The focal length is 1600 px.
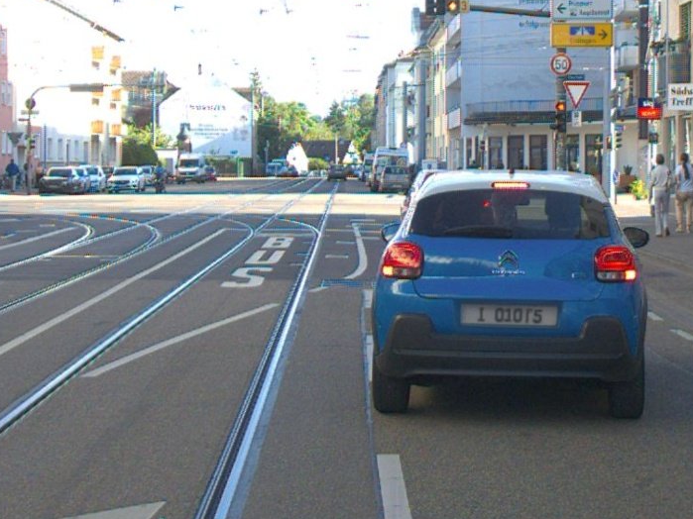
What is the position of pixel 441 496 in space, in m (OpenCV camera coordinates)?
(0.44, 1.04, 7.42)

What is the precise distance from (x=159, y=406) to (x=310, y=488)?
8.88 ft

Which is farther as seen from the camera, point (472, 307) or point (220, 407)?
point (220, 407)

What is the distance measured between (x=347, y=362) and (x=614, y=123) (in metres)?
67.5

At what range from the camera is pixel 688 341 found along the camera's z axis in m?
14.3

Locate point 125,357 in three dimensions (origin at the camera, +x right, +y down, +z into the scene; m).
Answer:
(-1.72, 0.72, 12.75)

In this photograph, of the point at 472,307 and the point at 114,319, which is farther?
the point at 114,319

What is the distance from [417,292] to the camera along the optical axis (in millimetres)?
9348

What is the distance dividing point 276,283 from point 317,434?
37.4ft

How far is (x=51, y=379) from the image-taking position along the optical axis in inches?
450

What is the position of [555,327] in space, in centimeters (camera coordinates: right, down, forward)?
(120, 37, 918)

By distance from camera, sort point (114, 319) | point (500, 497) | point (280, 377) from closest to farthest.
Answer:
point (500, 497) < point (280, 377) < point (114, 319)

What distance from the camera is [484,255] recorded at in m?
9.30

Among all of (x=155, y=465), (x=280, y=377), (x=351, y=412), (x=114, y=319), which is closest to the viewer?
(x=155, y=465)

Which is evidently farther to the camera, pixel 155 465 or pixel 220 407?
pixel 220 407

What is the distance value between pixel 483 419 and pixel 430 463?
1.50 metres

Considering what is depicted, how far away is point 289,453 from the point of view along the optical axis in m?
8.50

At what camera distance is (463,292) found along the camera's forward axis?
9262 mm

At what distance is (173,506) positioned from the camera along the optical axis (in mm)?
7178

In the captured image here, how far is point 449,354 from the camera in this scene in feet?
30.2

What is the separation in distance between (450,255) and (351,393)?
1664 millimetres

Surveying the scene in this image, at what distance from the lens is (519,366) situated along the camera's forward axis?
363 inches

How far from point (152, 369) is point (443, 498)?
484cm
